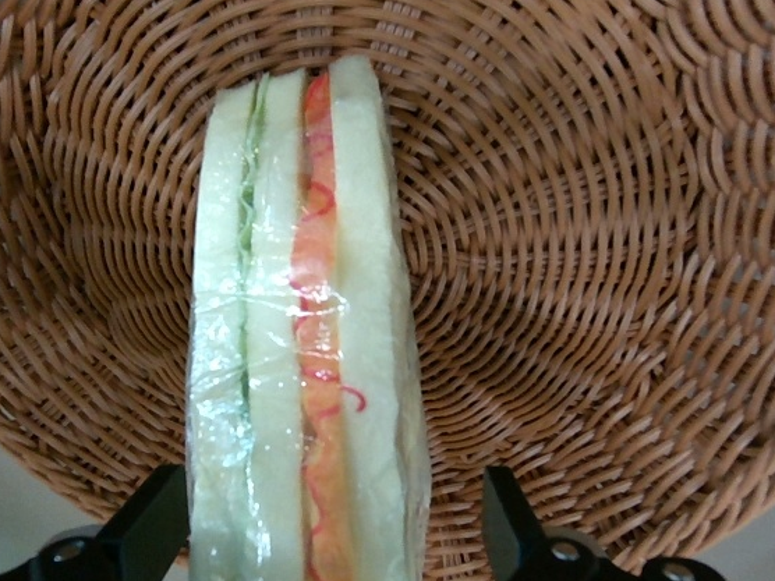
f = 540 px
| fingertips to the woven wicker basket at (598,241) (centimeters; positive means left and down and forward) | [-8, -7, 2] |
